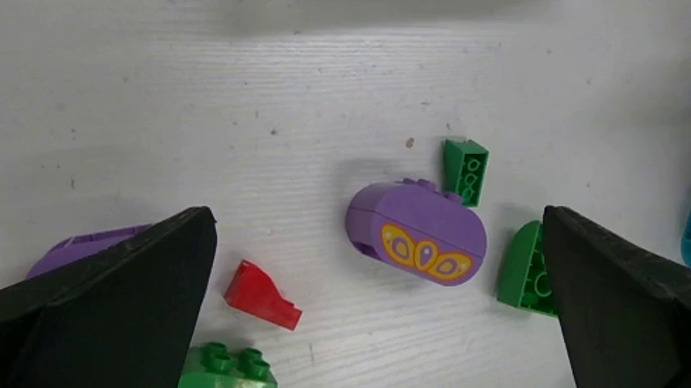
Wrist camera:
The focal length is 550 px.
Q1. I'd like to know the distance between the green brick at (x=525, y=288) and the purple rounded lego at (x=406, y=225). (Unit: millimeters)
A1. 90 millimeters

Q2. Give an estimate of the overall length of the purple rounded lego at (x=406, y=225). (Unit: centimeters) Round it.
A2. 7 centimeters

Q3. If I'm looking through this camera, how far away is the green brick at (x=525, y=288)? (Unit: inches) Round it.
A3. 12 inches

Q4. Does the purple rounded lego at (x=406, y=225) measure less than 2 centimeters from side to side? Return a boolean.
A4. false

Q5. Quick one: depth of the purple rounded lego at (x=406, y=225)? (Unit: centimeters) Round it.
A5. 25 centimeters

